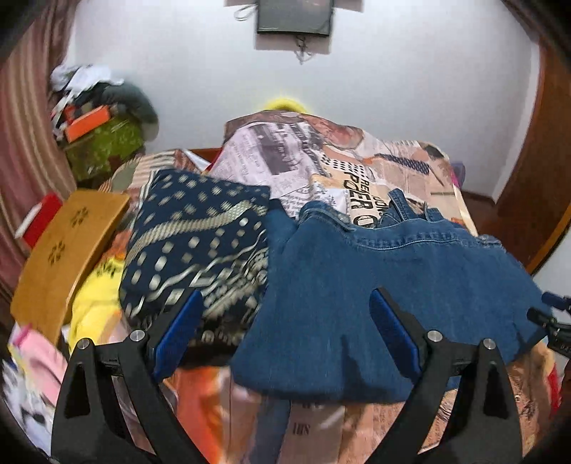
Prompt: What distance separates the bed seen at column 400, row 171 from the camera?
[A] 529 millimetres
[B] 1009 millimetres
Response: A

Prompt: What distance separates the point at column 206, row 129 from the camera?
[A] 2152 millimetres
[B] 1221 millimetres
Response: B

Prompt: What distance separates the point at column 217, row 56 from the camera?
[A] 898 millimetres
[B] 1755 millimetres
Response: A

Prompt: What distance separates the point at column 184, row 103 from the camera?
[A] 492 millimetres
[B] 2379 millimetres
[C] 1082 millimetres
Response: C

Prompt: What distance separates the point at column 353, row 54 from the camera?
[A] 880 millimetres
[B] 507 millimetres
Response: A

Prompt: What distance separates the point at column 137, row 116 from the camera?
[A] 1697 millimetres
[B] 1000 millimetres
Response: B

